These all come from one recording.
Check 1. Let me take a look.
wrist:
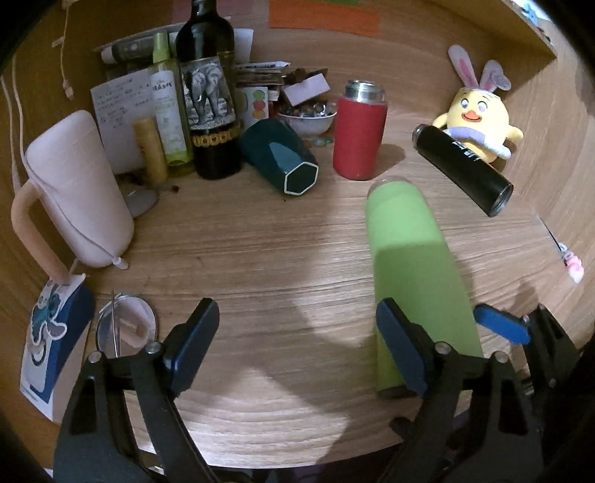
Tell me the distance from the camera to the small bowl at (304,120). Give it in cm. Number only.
32.4
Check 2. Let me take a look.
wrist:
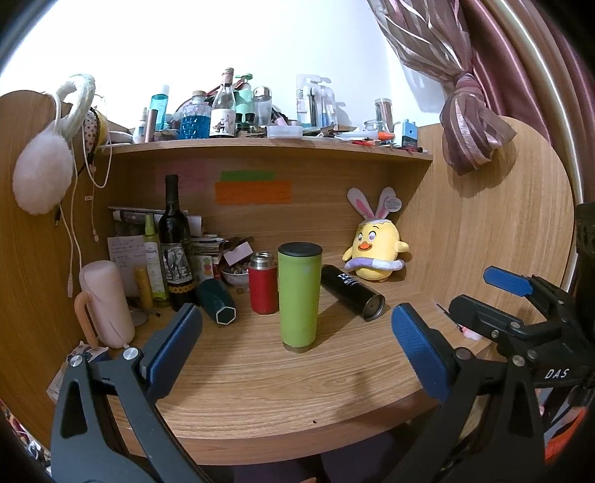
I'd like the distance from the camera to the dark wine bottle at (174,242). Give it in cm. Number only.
40.5
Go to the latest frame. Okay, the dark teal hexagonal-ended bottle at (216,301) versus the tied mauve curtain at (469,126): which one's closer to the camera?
tied mauve curtain
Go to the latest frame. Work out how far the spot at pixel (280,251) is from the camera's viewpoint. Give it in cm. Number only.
31.7
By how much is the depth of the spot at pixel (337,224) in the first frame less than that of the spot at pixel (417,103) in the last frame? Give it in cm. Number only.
30.5
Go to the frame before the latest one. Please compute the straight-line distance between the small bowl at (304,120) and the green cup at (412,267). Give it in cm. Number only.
28.6
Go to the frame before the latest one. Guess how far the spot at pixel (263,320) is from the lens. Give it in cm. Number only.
15.8
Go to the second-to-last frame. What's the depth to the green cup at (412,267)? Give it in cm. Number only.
13.5
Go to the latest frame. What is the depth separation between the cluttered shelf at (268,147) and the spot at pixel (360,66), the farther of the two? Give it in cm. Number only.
18.4
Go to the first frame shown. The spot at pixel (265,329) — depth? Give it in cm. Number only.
15.3
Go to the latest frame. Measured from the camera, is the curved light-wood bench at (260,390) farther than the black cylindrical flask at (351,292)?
No
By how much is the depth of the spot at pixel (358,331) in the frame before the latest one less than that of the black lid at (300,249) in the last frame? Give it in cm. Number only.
16.8
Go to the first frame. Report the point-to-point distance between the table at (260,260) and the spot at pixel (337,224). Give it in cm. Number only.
8.6
